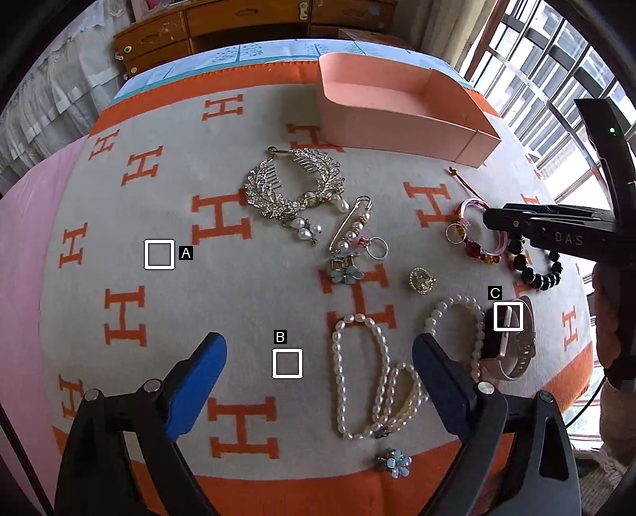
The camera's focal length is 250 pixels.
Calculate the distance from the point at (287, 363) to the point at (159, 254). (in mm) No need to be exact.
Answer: About 122 mm, straight-line.
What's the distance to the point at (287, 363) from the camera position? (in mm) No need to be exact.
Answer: 140 mm or so.
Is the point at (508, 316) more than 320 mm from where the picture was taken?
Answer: no
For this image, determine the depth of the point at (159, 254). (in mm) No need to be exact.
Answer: 155 mm, roughly.
